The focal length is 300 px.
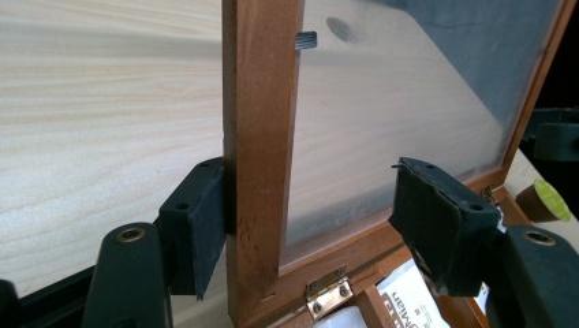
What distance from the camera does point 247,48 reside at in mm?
69

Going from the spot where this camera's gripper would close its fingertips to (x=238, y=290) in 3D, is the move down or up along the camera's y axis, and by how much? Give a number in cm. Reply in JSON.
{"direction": "down", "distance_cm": 3.1}

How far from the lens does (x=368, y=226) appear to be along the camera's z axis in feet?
0.461

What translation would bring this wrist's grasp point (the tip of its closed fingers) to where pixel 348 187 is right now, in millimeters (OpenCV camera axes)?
(14, 2, 6)

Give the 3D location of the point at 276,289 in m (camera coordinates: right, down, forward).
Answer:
(-0.004, 0.042, 0.099)

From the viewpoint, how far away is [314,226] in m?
0.110

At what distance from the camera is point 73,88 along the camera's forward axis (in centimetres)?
17.6

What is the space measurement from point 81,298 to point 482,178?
24.8cm

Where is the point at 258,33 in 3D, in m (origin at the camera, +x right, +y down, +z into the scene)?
(-0.007, -0.031, 0.069)

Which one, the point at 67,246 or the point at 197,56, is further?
the point at 197,56

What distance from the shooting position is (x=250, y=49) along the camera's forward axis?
7.0 cm

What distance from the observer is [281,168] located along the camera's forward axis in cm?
8.5

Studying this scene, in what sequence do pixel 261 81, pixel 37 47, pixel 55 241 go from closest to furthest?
pixel 261 81 → pixel 55 241 → pixel 37 47

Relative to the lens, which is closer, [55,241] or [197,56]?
[55,241]

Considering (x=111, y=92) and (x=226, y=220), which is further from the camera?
(x=111, y=92)

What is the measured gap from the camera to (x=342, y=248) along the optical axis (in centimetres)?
12.2

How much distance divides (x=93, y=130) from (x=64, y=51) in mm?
62

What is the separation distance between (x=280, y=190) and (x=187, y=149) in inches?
4.82

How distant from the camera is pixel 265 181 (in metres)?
0.084

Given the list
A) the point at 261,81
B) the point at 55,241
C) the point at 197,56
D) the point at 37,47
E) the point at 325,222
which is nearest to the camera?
the point at 261,81

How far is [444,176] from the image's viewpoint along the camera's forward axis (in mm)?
83

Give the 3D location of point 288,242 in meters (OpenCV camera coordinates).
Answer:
(0.000, 0.027, 0.101)

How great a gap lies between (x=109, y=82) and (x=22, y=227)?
0.325ft

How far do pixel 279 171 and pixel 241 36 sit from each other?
3.7 centimetres

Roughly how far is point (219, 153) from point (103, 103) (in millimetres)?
76

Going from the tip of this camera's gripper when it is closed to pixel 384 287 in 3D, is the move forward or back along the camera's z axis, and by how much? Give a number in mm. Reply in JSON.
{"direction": "forward", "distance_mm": 49}

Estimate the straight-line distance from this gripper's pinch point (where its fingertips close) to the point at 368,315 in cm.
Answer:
7.3
